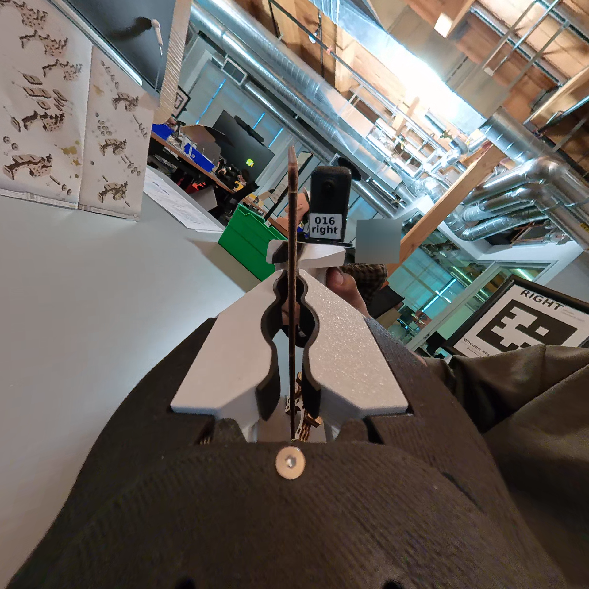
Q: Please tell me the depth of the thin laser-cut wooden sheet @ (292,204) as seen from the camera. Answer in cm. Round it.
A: Looks like 10 centimeters.
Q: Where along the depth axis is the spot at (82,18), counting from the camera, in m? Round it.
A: It's 0.25 meters away.
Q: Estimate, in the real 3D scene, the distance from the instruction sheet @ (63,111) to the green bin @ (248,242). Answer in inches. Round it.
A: I get 14 inches.
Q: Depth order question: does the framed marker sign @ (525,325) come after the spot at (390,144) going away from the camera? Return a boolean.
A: false
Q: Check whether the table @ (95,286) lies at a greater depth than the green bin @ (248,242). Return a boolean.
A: false
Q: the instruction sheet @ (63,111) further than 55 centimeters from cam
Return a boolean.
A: false
